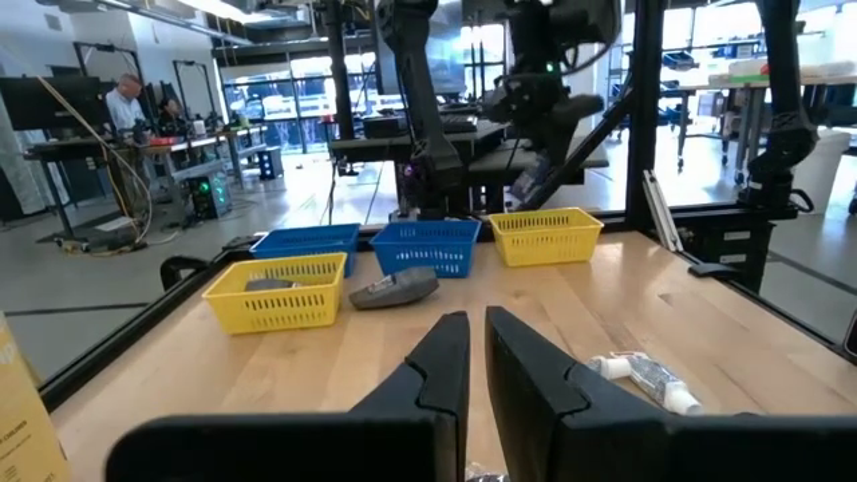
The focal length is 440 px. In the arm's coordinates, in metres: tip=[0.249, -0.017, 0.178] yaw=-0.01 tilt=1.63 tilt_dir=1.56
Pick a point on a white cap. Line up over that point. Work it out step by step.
White cap: at (679, 402)
Where the gripper would land: below the image
Error right in the image ~ 0.159 m
Error up in the image ~ 0.175 m
Image right, in the arm's axes = (cos(yaw), sin(yaw)) = (cos(-0.01), sin(-0.01)) = (1.000, -0.010)
Image up, in the arm's axes = (-sin(yaw), cos(yaw)) = (0.010, 1.000)
Move = error right * image right + error up * image up = 0.159 * (1.000, -0.010) + 0.175 * (0.010, 1.000) = (0.161, 0.173) m
New position = tip + move = (0.249, -0.017) + (0.161, 0.173) = (0.410, 0.156) m
Distance to move = sqrt(0.161**2 + 0.173**2) = 0.236 m
Lined up to begin with (within 0.02 m)? 0.236 >= 0.02, so no
